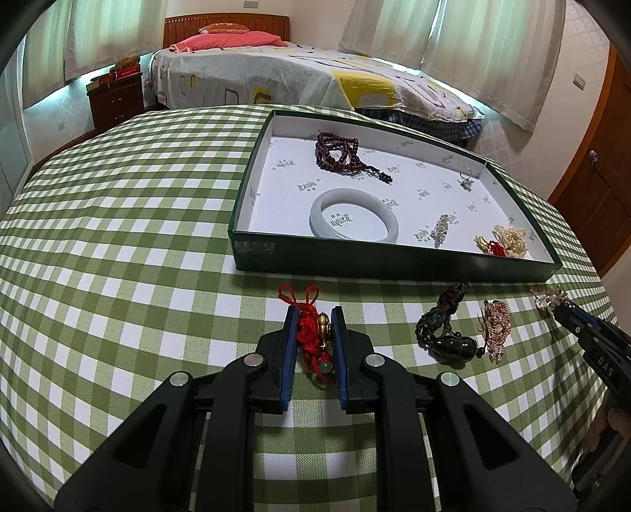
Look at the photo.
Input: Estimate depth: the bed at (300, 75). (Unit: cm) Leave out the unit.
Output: 43.6
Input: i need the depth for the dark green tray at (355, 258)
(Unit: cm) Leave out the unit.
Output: 13.8
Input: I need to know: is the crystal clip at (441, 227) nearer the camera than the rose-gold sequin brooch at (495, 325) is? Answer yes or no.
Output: No
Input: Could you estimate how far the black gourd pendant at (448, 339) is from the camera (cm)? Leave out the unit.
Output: 12.4
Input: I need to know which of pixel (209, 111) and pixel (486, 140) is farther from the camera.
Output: pixel (486, 140)
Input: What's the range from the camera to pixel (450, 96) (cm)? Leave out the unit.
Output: 101.7
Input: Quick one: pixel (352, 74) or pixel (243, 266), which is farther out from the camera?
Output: pixel (352, 74)
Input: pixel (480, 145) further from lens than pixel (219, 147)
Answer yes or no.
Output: Yes
